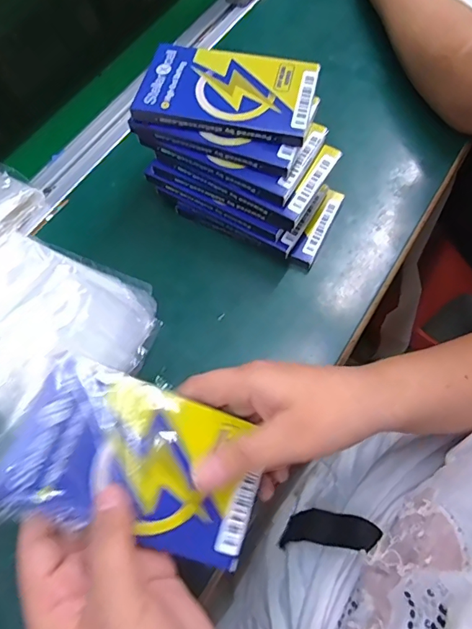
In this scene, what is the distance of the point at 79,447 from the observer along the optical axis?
0.26 meters

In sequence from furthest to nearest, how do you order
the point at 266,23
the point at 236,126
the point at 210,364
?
the point at 266,23 > the point at 210,364 > the point at 236,126

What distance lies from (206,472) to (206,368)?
12.8 cm

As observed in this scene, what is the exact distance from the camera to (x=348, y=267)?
401 mm

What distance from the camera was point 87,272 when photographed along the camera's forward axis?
1.292 feet

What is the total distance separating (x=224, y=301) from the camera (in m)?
0.39

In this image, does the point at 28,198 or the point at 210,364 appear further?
the point at 28,198

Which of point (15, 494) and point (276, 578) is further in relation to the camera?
point (276, 578)

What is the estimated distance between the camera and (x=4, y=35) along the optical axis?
0.70 m

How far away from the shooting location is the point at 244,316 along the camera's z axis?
0.39 m

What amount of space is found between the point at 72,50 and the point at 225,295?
613 millimetres

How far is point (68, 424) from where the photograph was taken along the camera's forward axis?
25.9 cm

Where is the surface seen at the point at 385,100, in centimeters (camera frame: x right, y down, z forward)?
(15.7, -22.5, 46.3)

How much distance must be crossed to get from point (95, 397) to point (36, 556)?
0.08 meters

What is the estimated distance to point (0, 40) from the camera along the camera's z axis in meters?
0.71

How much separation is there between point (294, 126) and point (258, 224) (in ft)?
0.27

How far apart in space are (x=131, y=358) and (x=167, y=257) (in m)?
0.10

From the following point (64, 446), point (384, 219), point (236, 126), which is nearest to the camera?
point (64, 446)

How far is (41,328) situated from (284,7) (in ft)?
1.53

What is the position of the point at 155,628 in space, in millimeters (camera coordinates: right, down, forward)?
(-36, 140, 218)

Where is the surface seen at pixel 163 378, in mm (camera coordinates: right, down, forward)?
(-56, 49, 369)

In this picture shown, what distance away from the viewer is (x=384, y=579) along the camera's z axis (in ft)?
0.80

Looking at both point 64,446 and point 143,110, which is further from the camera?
point 143,110
